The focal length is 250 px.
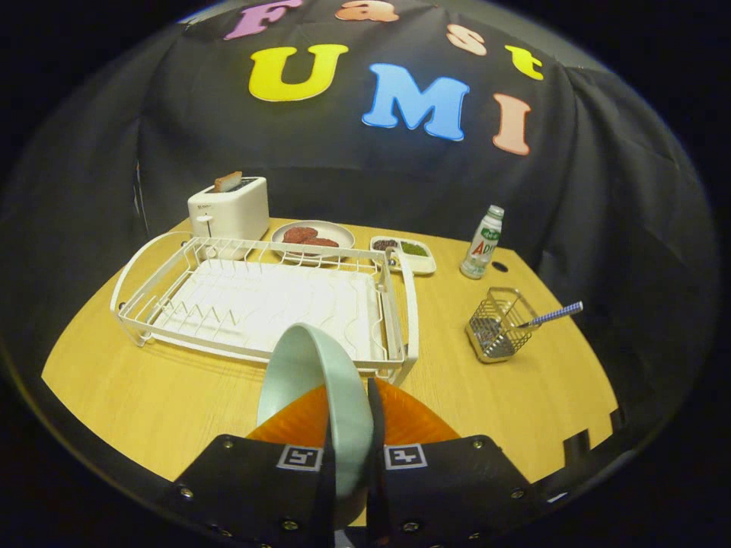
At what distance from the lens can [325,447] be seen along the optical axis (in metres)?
0.067

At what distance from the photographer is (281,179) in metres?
0.724

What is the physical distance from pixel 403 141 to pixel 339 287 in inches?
23.38

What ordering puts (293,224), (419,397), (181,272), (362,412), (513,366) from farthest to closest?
(293,224) > (181,272) > (513,366) > (419,397) > (362,412)

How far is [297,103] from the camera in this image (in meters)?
0.581

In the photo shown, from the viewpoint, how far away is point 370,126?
0.656 meters

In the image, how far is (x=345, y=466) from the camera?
63 mm

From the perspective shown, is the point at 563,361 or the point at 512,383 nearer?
the point at 512,383

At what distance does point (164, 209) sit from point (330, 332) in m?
0.877

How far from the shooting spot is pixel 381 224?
2.806 feet

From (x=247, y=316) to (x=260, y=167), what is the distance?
590mm

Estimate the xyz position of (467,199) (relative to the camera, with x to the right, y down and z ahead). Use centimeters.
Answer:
(37.5, -31.4, 82.3)

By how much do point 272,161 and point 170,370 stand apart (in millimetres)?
719

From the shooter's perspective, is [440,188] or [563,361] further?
[440,188]

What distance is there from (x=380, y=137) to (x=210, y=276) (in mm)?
666

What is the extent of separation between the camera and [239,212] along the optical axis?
0.446 m

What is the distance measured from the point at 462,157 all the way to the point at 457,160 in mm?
26

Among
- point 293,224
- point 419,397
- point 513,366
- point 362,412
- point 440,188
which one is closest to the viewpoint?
point 362,412

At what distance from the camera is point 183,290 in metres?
0.397

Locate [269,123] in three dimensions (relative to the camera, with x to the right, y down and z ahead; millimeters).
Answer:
(-298, -552, 607)

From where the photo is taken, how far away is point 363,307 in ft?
1.412

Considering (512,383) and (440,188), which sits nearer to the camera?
(512,383)

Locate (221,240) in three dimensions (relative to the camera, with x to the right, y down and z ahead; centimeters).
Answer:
(-29.2, -8.2, 44.3)
